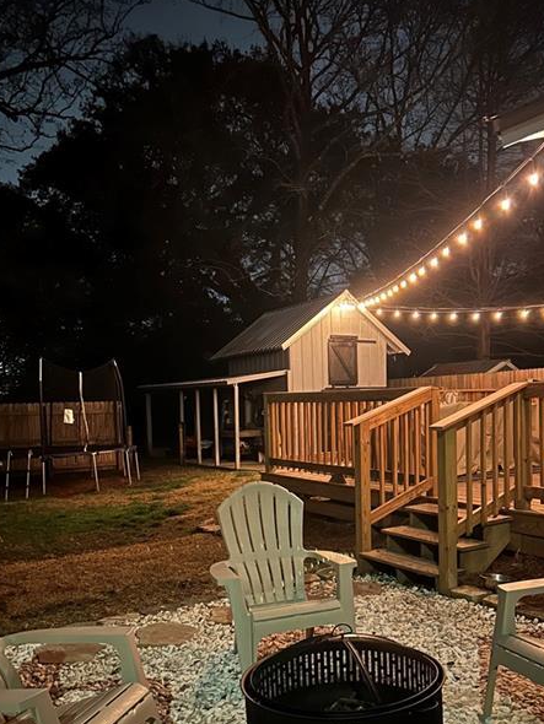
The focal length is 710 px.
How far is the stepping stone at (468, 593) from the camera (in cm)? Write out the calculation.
Edge pixels: (453, 589), (488, 596)
Real size ~ 26.0 cm
Size in the image = sqrt((488 - 453)**2 + (596 - 589)**2) = 36 px
Depth = focal length * real size / size in the image = 710 * 26.0 / 36 = 512.8 cm
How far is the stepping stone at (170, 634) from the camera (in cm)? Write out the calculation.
Edge pixels: (135, 635), (197, 631)
Real size ~ 39.7 cm
Size in the image = sqrt((197 - 135)**2 + (635 - 631)**2) = 62 px
Depth = focal length * real size / size in the image = 710 * 39.7 / 62 = 454.6 cm
